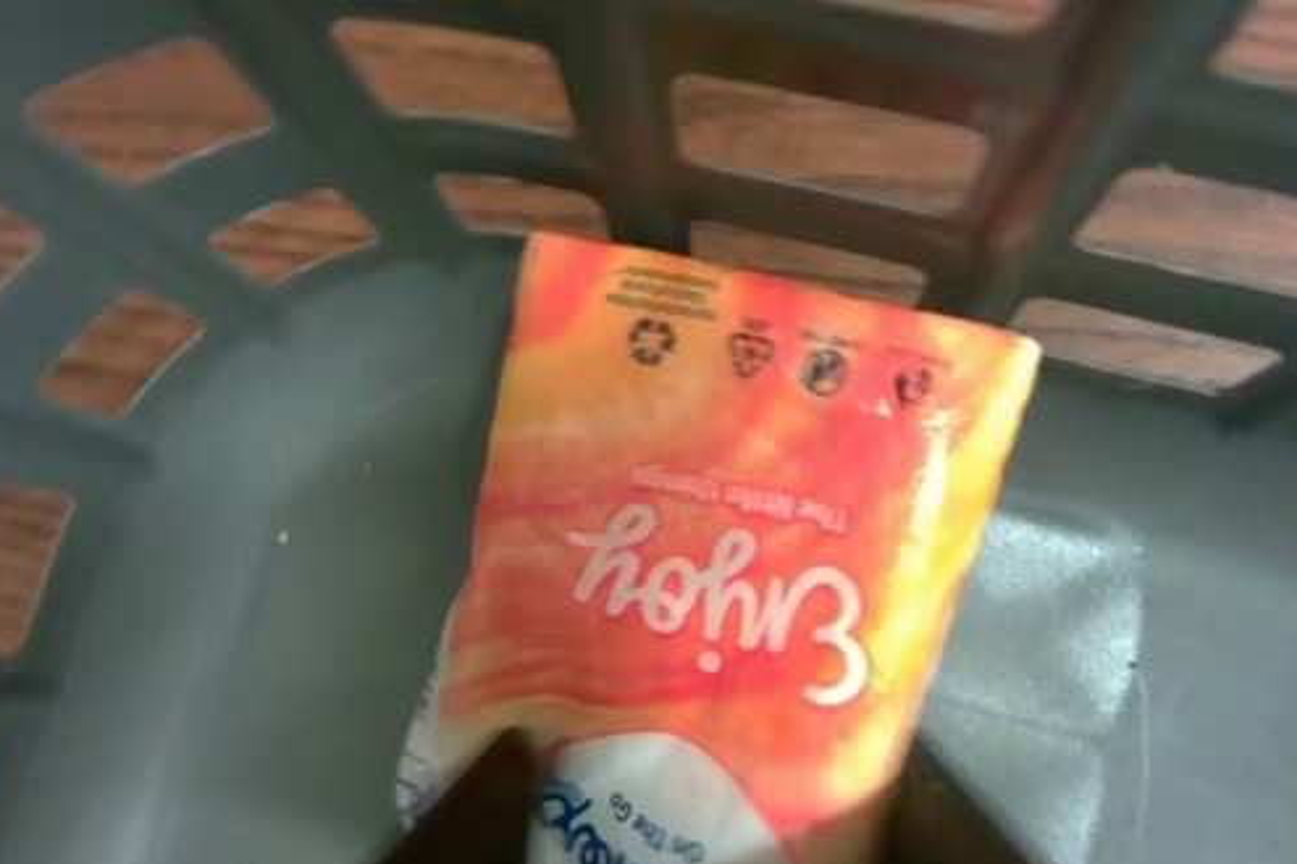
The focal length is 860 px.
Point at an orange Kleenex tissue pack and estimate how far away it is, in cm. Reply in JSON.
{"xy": [757, 424], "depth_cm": 7.7}
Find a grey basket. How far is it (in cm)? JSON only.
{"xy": [1230, 705], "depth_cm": 10.9}
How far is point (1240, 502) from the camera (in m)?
0.11
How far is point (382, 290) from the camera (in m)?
0.11
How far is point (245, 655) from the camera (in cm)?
12.0
